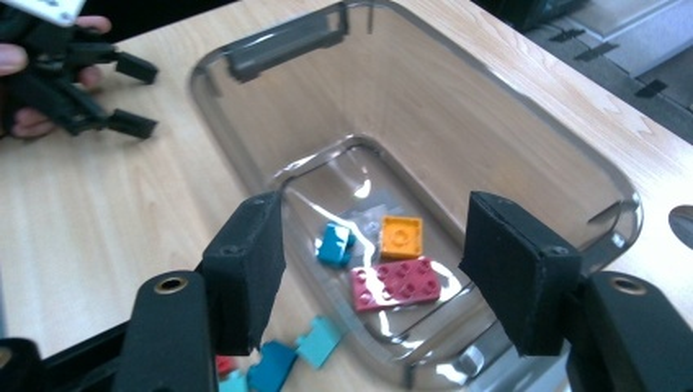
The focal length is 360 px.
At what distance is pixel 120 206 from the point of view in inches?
12.66

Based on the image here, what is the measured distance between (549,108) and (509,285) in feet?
1.21

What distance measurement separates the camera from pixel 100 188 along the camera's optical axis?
332 mm

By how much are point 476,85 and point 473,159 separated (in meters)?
0.06

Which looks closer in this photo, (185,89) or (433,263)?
(433,263)

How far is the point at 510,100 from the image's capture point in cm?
21.5

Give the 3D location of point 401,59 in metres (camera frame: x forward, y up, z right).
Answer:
(0.277, 0.107, 0.044)

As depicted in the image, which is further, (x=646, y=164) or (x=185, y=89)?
(x=185, y=89)

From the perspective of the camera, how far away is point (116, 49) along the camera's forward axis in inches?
14.56

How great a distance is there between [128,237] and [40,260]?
2.81 inches

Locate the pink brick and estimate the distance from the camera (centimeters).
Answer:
(396,286), 26.3 centimeters

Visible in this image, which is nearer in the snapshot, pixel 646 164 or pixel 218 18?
pixel 646 164

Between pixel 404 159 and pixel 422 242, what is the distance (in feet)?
0.29

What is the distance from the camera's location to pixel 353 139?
0.36m

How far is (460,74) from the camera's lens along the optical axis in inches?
9.38

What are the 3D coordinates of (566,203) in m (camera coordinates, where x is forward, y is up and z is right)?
(0.207, -0.004, 0.130)

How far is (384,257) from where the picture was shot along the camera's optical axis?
0.926 ft

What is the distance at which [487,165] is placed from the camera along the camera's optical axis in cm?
25.7
